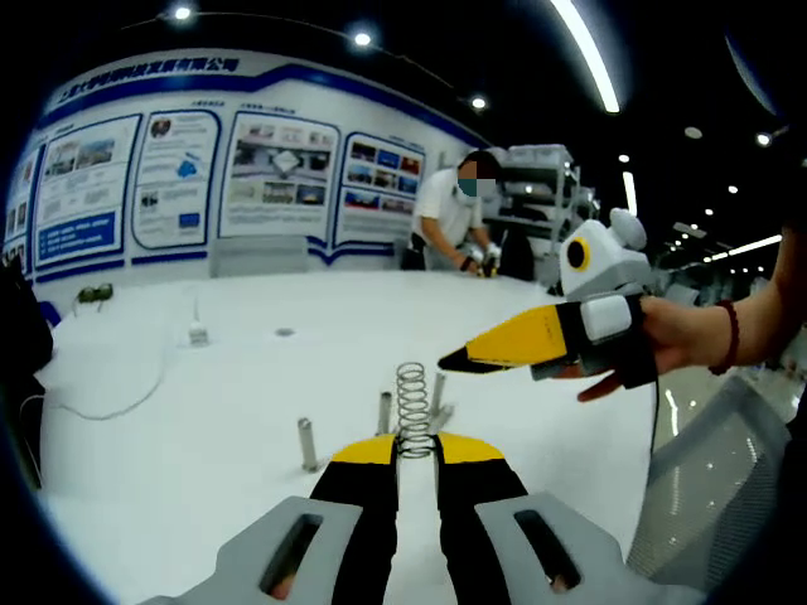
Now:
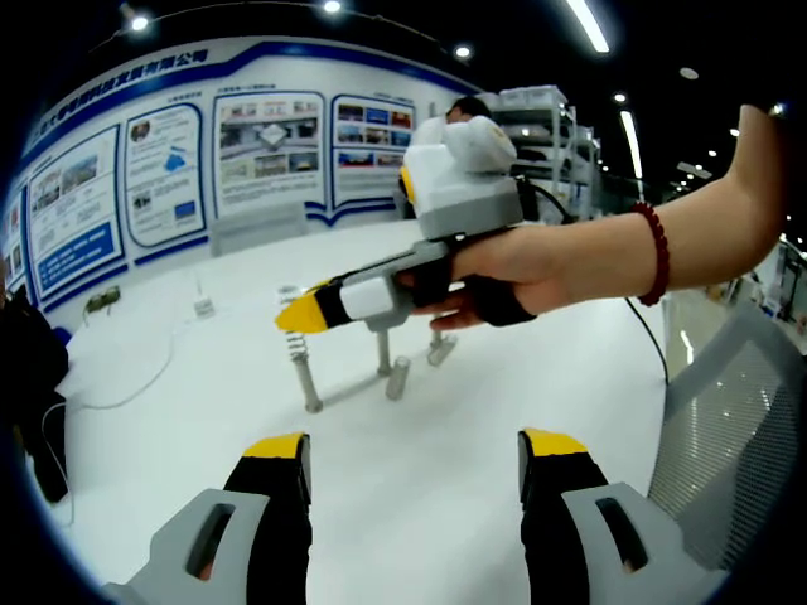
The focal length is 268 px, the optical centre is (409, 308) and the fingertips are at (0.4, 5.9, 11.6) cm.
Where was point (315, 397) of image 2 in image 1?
[313, 459]
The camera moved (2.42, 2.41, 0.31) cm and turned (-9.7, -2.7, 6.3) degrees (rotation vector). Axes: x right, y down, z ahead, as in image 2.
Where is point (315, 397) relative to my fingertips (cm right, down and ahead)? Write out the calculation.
Match in image 1: (313, 459)
Lens distortion: too large to triangulate
Estimated depth ≈ 21.8 cm
Right of the camera ≈ -8.3 cm
Down from the camera ≈ 7.9 cm
Offset = (right, down, depth) - fingertips = (-8.3, 7.9, 21.8) - (0.4, 5.9, 11.6) = (-8.7, 2.0, 10.2) cm
Would closing now pinch that exact spot? no
